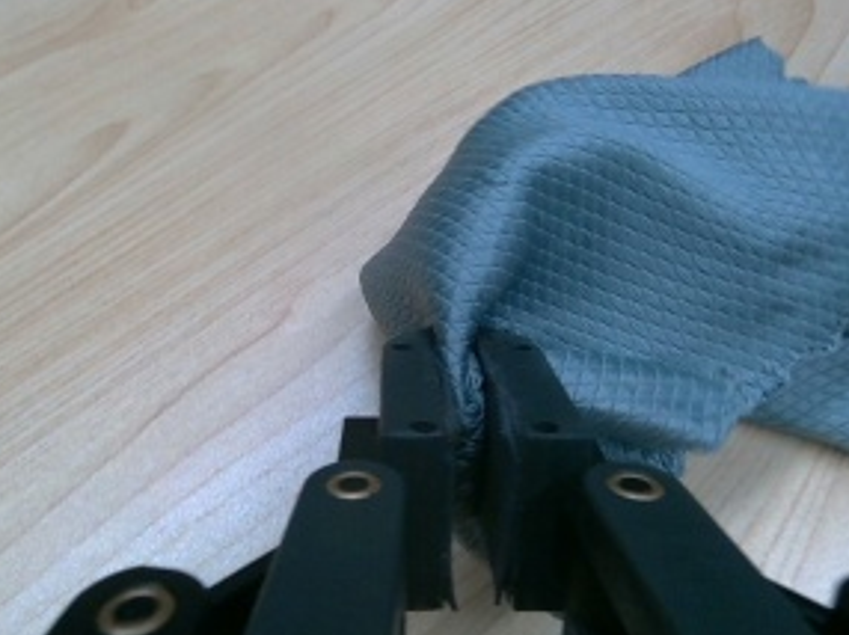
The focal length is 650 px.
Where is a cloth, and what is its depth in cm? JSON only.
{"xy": [681, 244], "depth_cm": 10.0}
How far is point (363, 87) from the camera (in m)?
0.21
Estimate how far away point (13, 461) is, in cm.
15.0
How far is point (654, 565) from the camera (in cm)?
5.9
